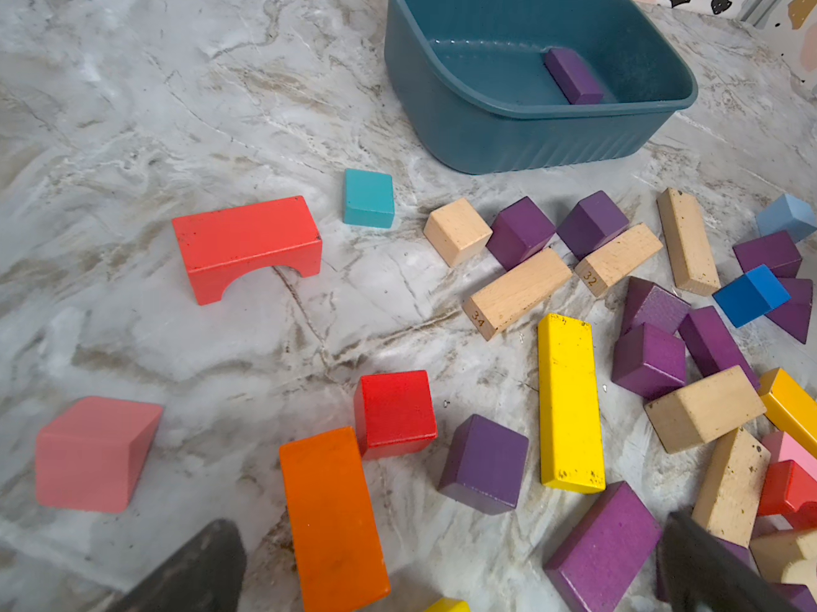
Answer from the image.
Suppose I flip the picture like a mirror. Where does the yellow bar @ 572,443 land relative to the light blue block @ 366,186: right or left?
left
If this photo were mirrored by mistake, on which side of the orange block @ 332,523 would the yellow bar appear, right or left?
left
